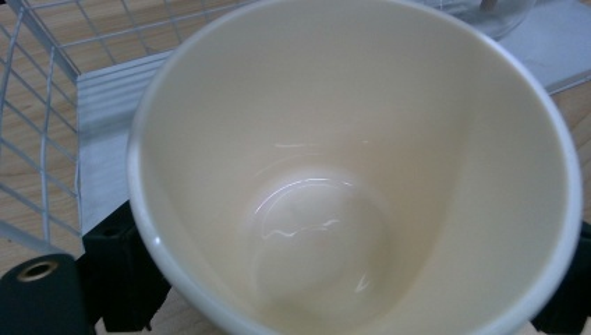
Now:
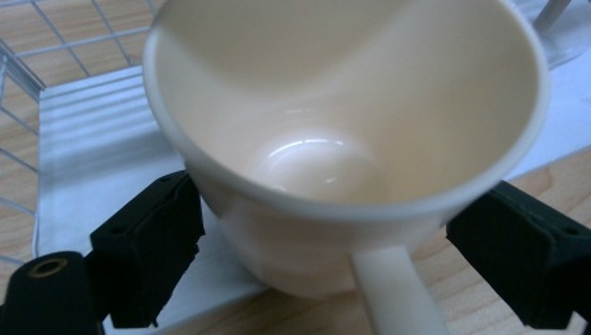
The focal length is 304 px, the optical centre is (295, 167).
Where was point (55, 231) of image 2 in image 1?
[91, 171]
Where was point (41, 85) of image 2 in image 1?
[77, 72]
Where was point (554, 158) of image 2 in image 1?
hidden
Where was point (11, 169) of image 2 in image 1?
[54, 137]
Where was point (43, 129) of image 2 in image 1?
[81, 102]
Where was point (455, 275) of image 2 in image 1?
hidden
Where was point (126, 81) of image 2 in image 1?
[145, 66]
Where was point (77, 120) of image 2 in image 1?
[107, 95]
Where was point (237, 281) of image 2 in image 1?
hidden
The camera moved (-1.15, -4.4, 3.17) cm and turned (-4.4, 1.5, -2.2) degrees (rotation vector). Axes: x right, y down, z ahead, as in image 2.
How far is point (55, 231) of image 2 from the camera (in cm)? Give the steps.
In image 1: (91, 171)
Lens distortion: small
Without the rotation = (91, 171) rotated by (4.4, -1.5, 2.2) degrees = (79, 139)
Shift in y = 139 - 231 = -92 px
Pixels from centre = 139 - 167 = -28 px
Depth = (focal length * move down - pixels from centre * move ahead) / shift = (304 * (-4.4) - (-28) * 3.17) / (-92) = (-1337.6 - (-88.76)) / (-92) = -1248.84 / (-92) = 13.6 cm
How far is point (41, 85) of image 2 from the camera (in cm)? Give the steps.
In image 1: (77, 72)
Lens distortion: small
Without the rotation = (77, 72) rotated by (4.4, -1.5, 2.2) degrees = (63, 35)
Shift in y = 35 - 85 = -50 px
Pixels from centre = 35 - 167 = -132 px
Depth = (focal length * move down - pixels from centre * move ahead) / shift = (304 * (-4.4) - (-132) * 3.17) / (-50) = (-1337.6 - (-418.44)) / (-50) = -919.16 / (-50) = 18.4 cm
